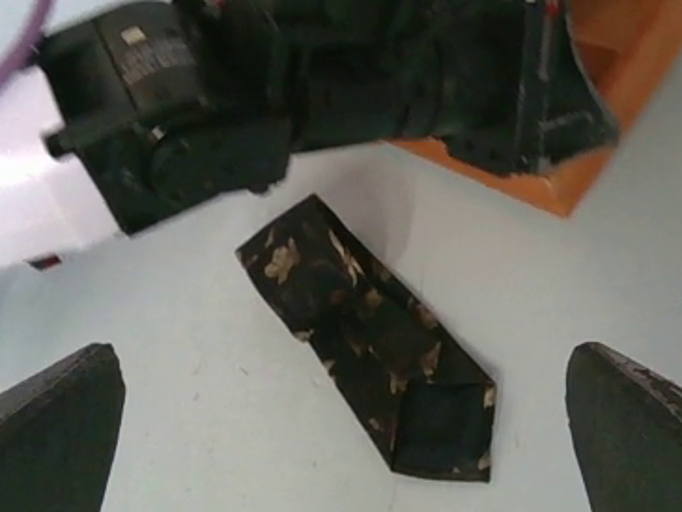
Is it the case that the spot at pixel 217,17 is closer to the camera than the spot at pixel 342,258? Answer yes or no. Yes
the spot at pixel 316,447 further from lens than the spot at pixel 215,232
Answer yes or no. No
How much distance lies between the spot at pixel 342,258 and the spot at pixel 217,17, point to point, in metres? No need to be exact. Around 0.19 m
Between the spot at pixel 213,387 and the spot at pixel 47,438, which is further from where the shot was taken? The spot at pixel 213,387
What depth does the camera see the spot at pixel 284,488 at, in metres? No need to be exact. Around 0.50 m
Straight-line distance, the spot at pixel 213,387 to the spot at pixel 284,488, in metres? No need to be exact. Around 0.09 m
